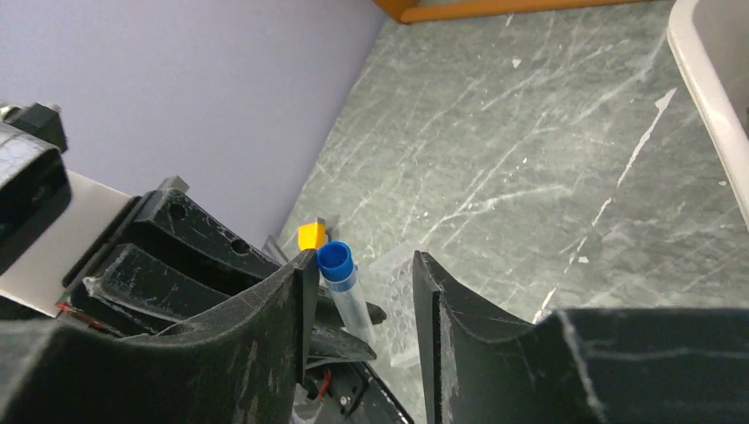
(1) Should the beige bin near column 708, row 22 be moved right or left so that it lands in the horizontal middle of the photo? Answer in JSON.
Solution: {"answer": "left"}
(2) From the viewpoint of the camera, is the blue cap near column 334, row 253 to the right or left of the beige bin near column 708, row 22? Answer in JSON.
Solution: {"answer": "left"}
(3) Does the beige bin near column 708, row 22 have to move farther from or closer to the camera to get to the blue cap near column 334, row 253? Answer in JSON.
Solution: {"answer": "closer"}
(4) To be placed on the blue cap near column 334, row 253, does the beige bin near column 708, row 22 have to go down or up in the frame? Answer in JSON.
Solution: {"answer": "down"}
